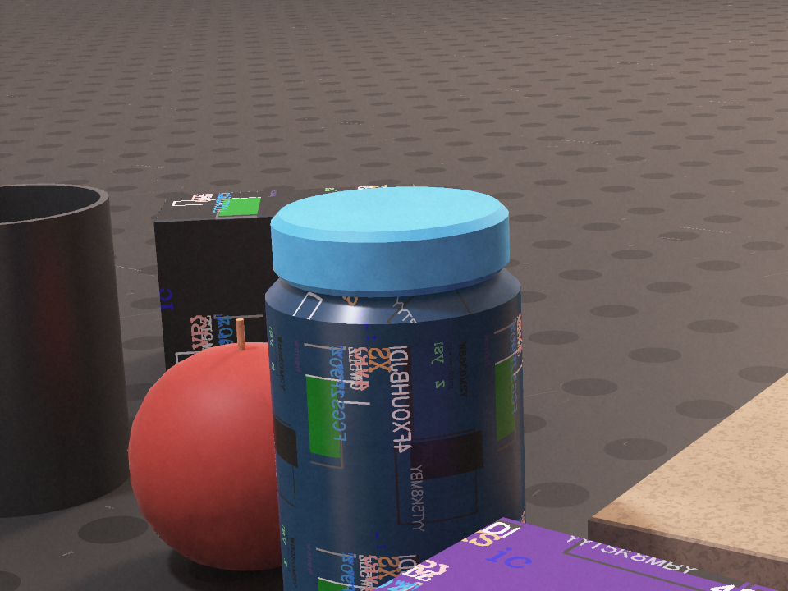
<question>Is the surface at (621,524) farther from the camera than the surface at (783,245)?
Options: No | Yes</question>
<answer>No</answer>
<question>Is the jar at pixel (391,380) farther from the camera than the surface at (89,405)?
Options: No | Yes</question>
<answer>No</answer>
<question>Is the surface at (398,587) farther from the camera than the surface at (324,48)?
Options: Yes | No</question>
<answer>No</answer>
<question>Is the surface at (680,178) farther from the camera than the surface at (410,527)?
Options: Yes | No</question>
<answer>Yes</answer>
